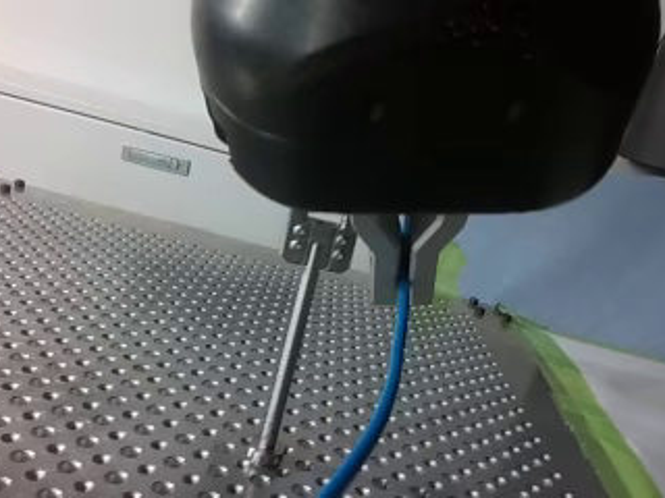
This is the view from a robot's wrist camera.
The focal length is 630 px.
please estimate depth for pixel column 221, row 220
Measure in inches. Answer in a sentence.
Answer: Pixel column 221, row 220 lies at roughly 45.6 in from the camera.
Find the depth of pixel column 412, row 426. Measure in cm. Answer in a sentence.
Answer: Pixel column 412, row 426 is at a depth of 37.9 cm.
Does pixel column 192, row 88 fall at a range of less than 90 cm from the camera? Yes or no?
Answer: No
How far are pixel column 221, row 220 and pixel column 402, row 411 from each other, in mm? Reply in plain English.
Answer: Straight-line distance, pixel column 221, row 220 to pixel column 402, row 411: 815 mm.
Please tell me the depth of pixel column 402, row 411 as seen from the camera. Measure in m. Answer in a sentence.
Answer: Along the camera's viewing axis, pixel column 402, row 411 is 0.397 m out.
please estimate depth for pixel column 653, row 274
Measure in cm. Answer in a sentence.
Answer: The z-distance from the camera to pixel column 653, row 274 is 91.5 cm.
